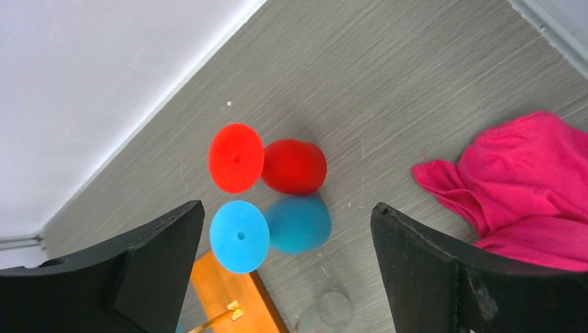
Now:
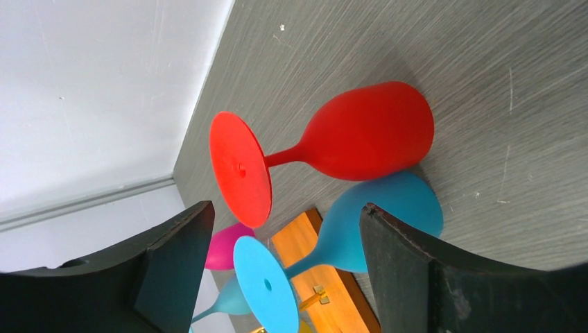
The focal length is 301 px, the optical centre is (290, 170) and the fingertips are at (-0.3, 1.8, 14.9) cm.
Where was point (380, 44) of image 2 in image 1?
[298, 121]
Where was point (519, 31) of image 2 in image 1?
[364, 123]
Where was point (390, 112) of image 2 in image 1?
[308, 153]
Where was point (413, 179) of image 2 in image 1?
[315, 199]
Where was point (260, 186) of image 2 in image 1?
[251, 166]
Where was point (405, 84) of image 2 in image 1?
[312, 144]
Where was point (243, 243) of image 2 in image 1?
[227, 207]
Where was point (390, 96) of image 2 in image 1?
[306, 146]
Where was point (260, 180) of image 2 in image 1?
[253, 162]
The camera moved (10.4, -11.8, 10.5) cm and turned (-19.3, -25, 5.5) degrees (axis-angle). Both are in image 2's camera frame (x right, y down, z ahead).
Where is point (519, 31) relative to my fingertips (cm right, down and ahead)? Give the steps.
Same point in image 1: (364, 123)
Lens distortion: small
Without the rotation = (364, 123) rotated by (19.3, 25, -5.5) degrees = (546, -41)
Shift in y = -41 - 31 = -72 px
Pixels from centre = -41 - 170 = -211 px
Depth = (focal length * move down - pixels from centre * move ahead) / shift = (301 * (-11.8) - (-211) * 10.5) / (-72) = (-3551.8 - (-2215.5)) / (-72) = -1336.3 / (-72) = 18.6 cm
Right of the camera ~ 14.4 cm
Down from the camera ~ -8.6 cm
Offset = (right, down, depth) - fingertips = (14.4, -8.6, 18.6) - (-0.3, 1.8, 14.9) = (14.7, -10.4, 3.7) cm
Between the fingers? no
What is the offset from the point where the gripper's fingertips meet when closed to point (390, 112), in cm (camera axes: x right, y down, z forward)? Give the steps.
Same point in image 1: (308, 153)
Lens distortion: small
Without the rotation = (308, 153) rotated by (19.3, 25, -5.5) degrees = (455, 23)
Shift in y = 23 - 112 = -89 px
Pixels from centre = 23 - 170 = -147 px
Depth = (focal length * move down - pixels from centre * move ahead) / shift = (301 * (-11.8) - (-147) * 10.5) / (-89) = (-3551.8 - (-1543.5)) / (-89) = -2008.3 / (-89) = 22.6 cm
Right of the camera = (x - centre x) * depth / focal length = (390 - 290) * 22.6 / 301 = 7.5 cm
Down from the camera = (y - centre y) * depth / focal length = (112 - 170) * 22.6 / 301 = -4.4 cm
Offset = (right, down, depth) - fingertips = (7.5, -4.4, 22.6) - (-0.3, 1.8, 14.9) = (7.8, -6.2, 7.7) cm
Between the fingers? no
